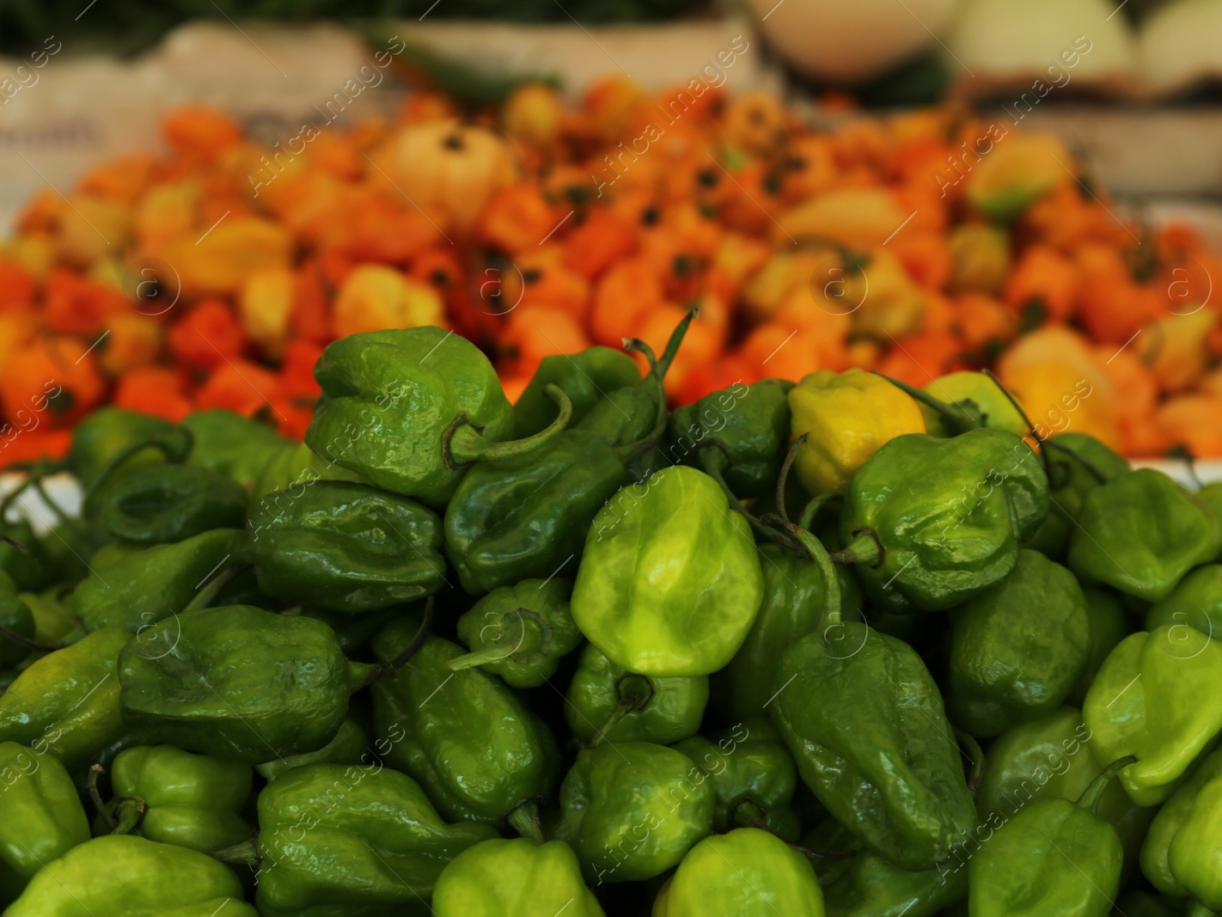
the green pepper stem at pixel [485, 449] length (millimetres) = 30
the green chili pepper at pixel [414, 410] grip opening (millimetres) = 39
the shiny green pepper at pixel [240, 682] est. width (millimetres) = 34
the shiny green pepper at pixel [240, 682] depth estimate (millimetres) = 346
length estimate for the shiny green pepper at pixel [240, 682] (millimetres) = 54
the green chili pepper at pixel [414, 410] depth (from camera) (millimetres) = 364
